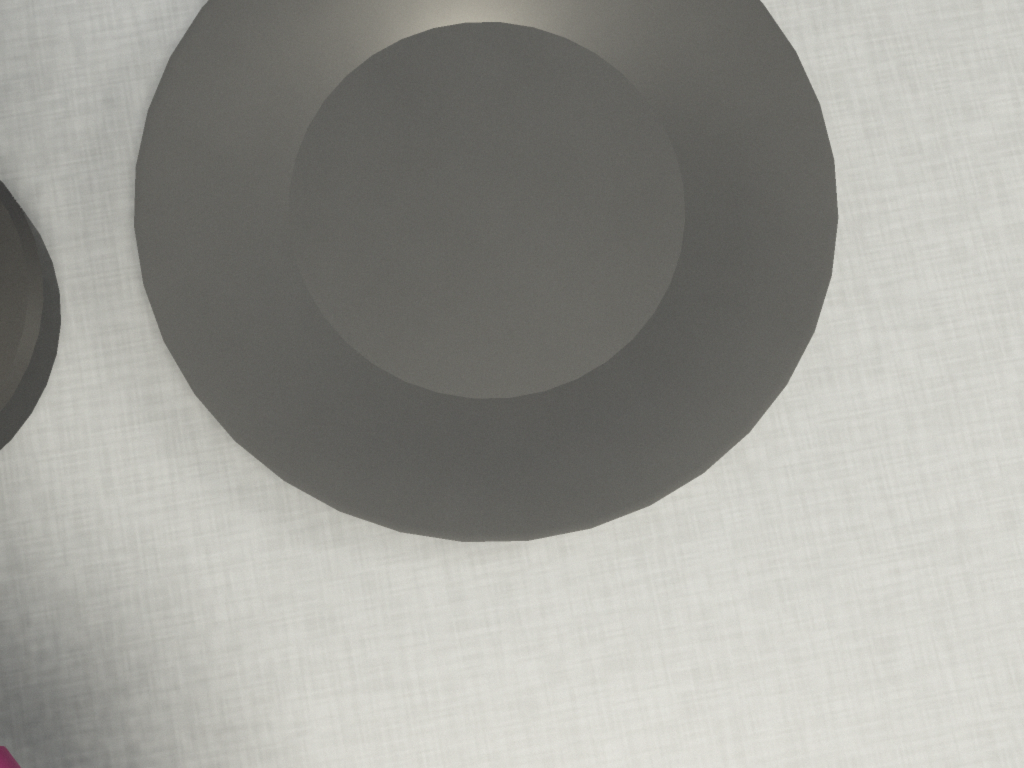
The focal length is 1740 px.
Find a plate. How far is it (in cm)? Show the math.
Location: (486, 247)
Edges: (141, 271), (831, 271)
Span in the image = 831 - 141 = 690 px
Physical span ~ 23.9 cm
Depth = focal length * physical span / span in the image = 1740 * 23.9 / 690 = 60.3 cm
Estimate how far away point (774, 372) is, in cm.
59.7
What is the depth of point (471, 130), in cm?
62.7
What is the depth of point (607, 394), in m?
0.603
